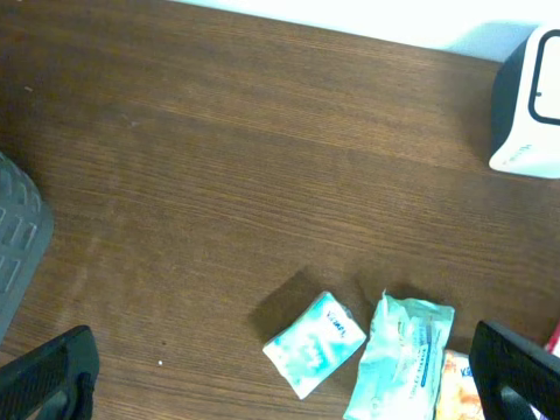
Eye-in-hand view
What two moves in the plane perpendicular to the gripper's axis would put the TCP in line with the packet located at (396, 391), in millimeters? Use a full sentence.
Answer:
To line the gripper up with the packet located at (396, 391) in its own frame, it should move 88 mm to the right and 189 mm down.
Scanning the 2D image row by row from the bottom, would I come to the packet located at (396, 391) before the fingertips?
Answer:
Yes.
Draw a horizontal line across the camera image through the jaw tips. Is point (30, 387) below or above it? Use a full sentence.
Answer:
In the camera image, point (30, 387) is below the jaw tips.
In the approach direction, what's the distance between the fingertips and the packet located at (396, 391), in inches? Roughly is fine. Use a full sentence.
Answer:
To be level with the packet located at (396, 391), the gripper must still advance 5 in.
